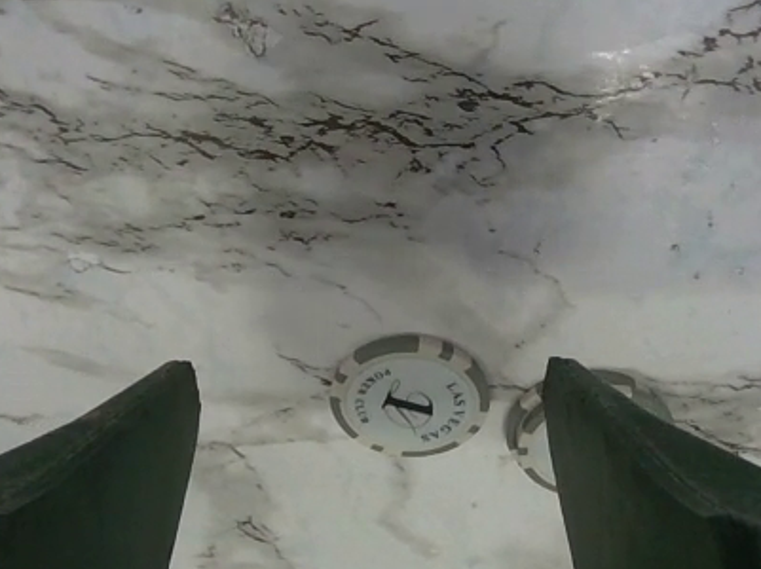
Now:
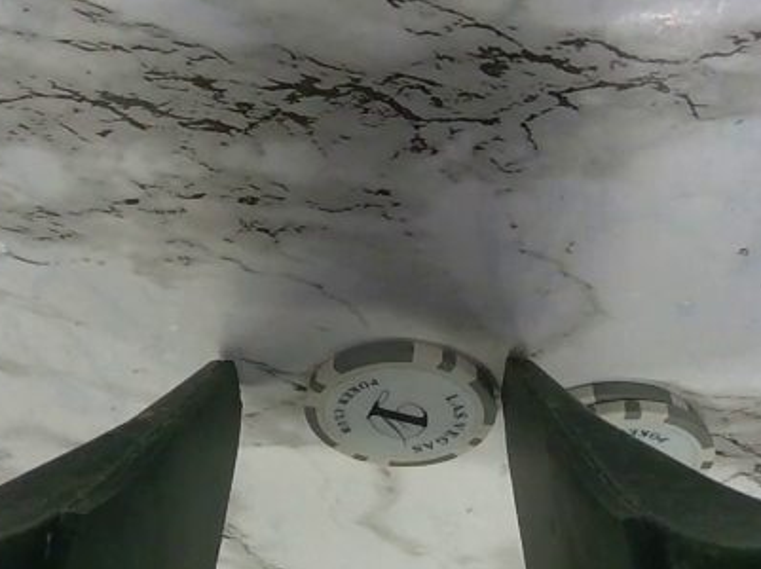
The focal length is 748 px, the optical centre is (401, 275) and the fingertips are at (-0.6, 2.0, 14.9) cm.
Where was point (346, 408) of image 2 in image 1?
[365, 398]
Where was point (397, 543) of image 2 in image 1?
[412, 543]
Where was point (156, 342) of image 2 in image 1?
[210, 341]
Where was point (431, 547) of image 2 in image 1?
[443, 547]
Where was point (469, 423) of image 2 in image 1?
[468, 411]
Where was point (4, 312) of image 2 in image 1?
[91, 316]
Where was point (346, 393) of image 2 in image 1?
[364, 383]
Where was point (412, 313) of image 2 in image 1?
[417, 309]
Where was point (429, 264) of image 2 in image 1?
[428, 265]
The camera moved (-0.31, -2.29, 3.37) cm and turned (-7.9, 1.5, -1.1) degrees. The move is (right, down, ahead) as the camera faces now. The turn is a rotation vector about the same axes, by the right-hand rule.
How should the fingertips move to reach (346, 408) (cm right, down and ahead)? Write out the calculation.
Match in image 1: (365, 398)
Lens distortion: small
Without the rotation = (365, 398) rotated by (7.9, -1.5, 1.1) degrees = (345, 293)
Disparity in y = 293 - 408 = -115 px
Pixels from centre = 293 - 275 = 18 px
Depth = (focal length * move down - pixels from centre * move ahead) / disparity = (748 * (-2.29) - 18 * 3.37) / (-115) = (-1712.92 - 60.66) / (-115) = -1773.58 / (-115) = 15.4 cm
Right of the camera = (x - centre x) * depth / focal length = (346 - 401) * 15.4 / 748 = -1.1 cm
Down from the camera = (y - centre y) * depth / focal length = (408 - 275) * 15.4 / 748 = 2.7 cm
Offset = (right, down, depth) - fingertips = (-1.1, 2.7, 15.4) - (-0.6, 2.0, 14.9) = (-0.5, 0.7, 0.5) cm
Between the fingers? yes
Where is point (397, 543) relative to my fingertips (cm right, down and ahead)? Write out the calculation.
Match in image 1: (412, 543)
Lens distortion: small
Without the rotation = (412, 543) rotated by (7.9, -1.5, 1.1) degrees = (388, 431)
Disparity in y = 431 - 543 = -112 px
Pixels from centre = 431 - 275 = 156 px
Depth = (focal length * move down - pixels from centre * move ahead) / disparity = (748 * (-2.29) - 156 * 3.37) / (-112) = (-1712.92 - 525.72) / (-112) = -2238.64 / (-112) = 20.0 cm
Right of the camera = (x - centre x) * depth / focal length = (397 - 401) * 20.0 / 748 = -0.1 cm
Down from the camera = (y - centre y) * depth / focal length = (543 - 275) * 20.0 / 748 = 7.2 cm
Offset = (right, down, depth) - fingertips = (-0.1, 7.2, 20.0) - (-0.6, 2.0, 14.9) = (0.5, 5.2, 5.1) cm
Between the fingers? no
